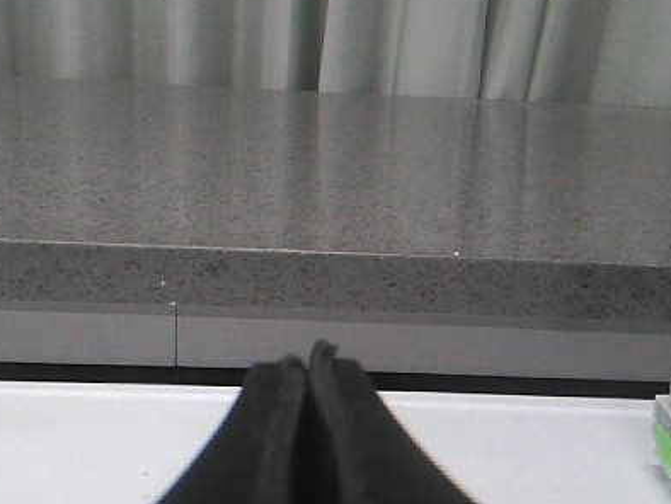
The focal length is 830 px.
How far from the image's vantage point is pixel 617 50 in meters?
1.174

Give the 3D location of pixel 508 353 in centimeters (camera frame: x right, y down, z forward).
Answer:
(11.3, 6.6, 55.4)

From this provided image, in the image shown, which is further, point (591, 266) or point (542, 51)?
point (542, 51)

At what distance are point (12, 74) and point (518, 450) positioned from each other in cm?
90.9

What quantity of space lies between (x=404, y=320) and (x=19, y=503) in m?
0.248

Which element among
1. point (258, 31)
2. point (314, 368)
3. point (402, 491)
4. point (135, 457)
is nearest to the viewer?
point (402, 491)

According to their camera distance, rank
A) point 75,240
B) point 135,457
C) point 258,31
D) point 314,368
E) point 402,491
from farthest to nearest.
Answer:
point 258,31 → point 75,240 → point 135,457 → point 314,368 → point 402,491

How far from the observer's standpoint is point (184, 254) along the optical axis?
510 mm

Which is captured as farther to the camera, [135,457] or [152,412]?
[152,412]

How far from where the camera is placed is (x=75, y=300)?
519 millimetres

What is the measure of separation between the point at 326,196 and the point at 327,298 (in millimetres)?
130

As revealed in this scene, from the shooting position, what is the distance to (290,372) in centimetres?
11.9

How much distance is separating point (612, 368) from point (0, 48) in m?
0.904

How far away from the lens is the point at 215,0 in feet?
3.575

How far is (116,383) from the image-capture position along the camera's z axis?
1.772 ft

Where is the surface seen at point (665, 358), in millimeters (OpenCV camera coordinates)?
(214, 69, 559)

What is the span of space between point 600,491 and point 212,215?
0.969ft

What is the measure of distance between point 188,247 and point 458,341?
18.5cm

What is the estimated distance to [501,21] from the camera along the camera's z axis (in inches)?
43.40

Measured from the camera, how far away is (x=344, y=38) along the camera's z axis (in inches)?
43.15

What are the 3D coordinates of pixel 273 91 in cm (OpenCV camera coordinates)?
(-8.3, -21.6, 110.9)

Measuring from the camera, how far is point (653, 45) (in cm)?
115.9

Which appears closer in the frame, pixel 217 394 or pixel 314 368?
pixel 314 368
